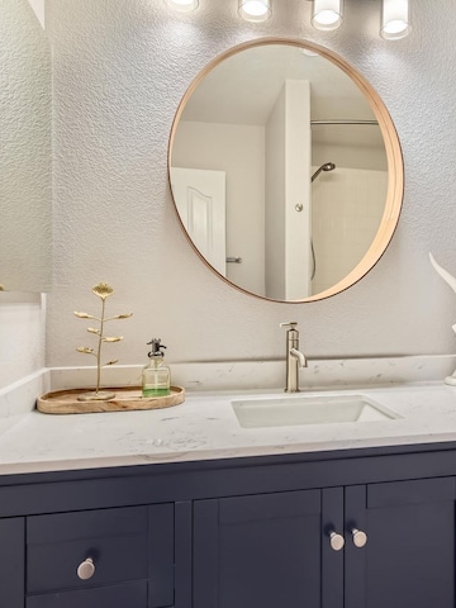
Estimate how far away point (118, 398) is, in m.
1.221
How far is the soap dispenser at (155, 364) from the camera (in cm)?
129.9
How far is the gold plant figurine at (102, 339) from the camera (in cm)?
132.2
